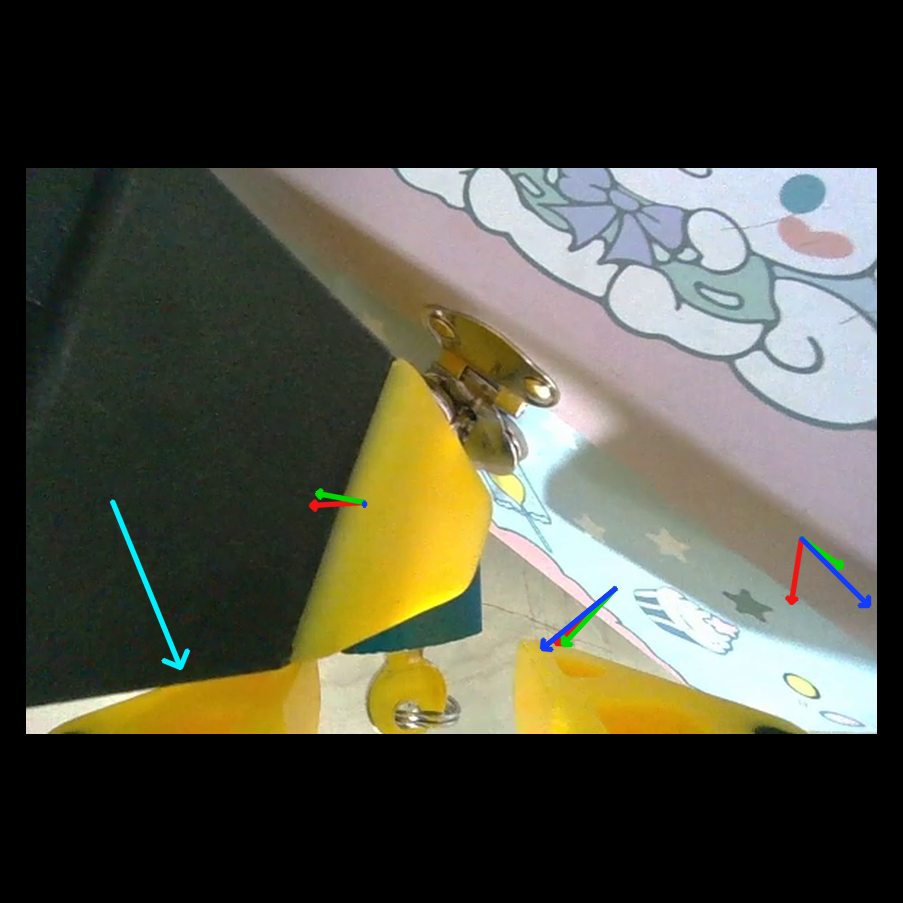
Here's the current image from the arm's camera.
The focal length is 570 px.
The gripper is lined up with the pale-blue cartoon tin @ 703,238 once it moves 4.1cm to the right and 6.5cm up.
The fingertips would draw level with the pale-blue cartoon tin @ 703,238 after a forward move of 2.0cm.
